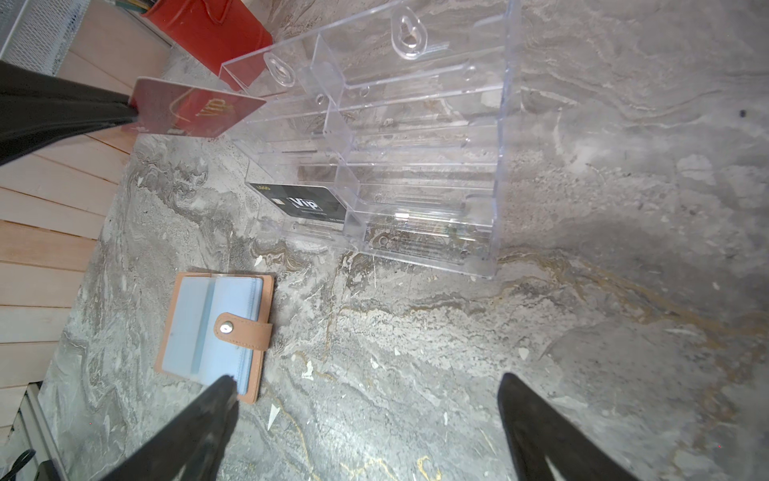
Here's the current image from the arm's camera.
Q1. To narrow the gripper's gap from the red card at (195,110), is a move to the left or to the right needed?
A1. left

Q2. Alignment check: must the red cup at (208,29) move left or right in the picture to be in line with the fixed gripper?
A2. right

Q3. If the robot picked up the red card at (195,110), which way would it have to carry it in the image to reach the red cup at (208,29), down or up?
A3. up

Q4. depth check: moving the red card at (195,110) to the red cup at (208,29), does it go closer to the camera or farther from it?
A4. farther

